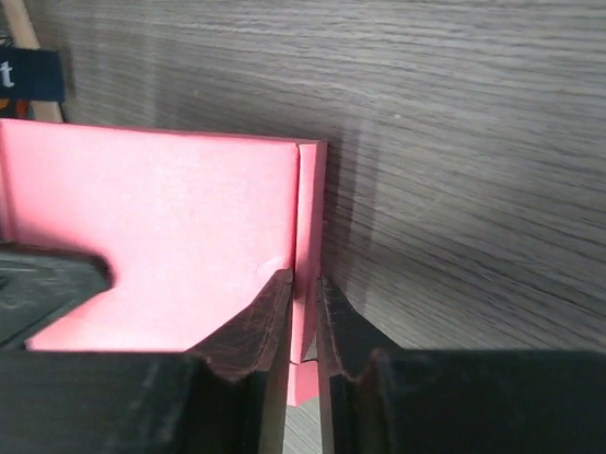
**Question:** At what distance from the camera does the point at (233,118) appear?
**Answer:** Looks like 196 millimetres.

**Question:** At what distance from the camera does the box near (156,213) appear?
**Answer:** Looks like 160 millimetres.

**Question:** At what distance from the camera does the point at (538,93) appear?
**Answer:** Looks like 105 millimetres.

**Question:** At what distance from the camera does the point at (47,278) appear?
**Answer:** Looks like 166 millimetres.

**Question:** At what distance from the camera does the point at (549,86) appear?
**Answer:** Looks like 104 millimetres.

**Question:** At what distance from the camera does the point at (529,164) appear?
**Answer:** Looks like 110 millimetres.

